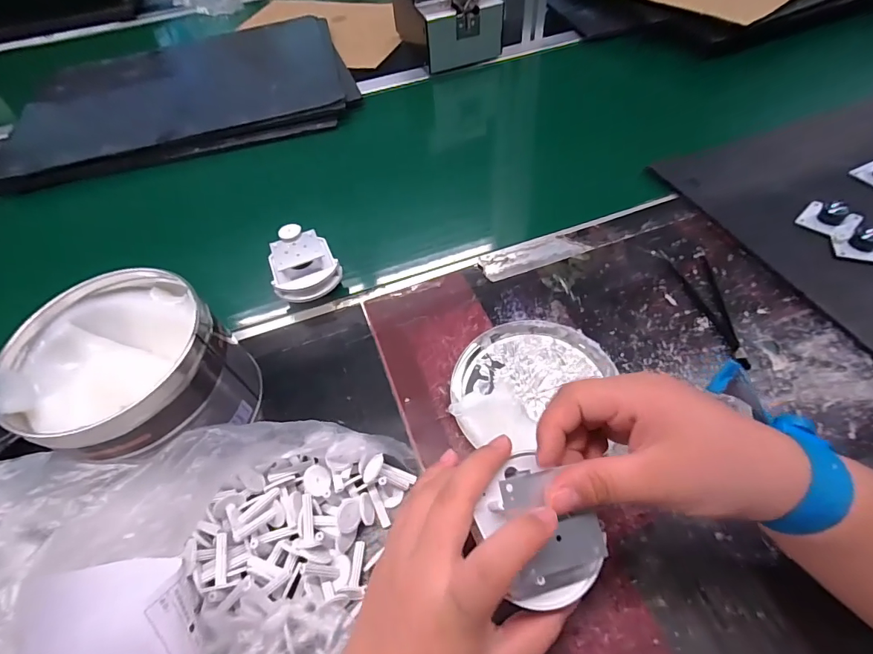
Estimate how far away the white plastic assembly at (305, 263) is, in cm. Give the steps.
Endpoints: (295, 223), (295, 303)
Physical size ~ 7.7 cm
Size in the image = 303 - 223 = 80 px
Focal length ~ 430 px
Distance = focal length * physical size / size in the image = 430 * 7.7 / 80 = 41.4 cm
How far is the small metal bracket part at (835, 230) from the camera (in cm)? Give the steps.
Endpoints: (801, 212), (855, 230)
Physical size ~ 5.4 cm
Size in the image = sqrt((855 - 801)**2 + (230 - 212)**2) = 57 px
Distance = focal length * physical size / size in the image = 430 * 5.4 / 57 = 40.7 cm
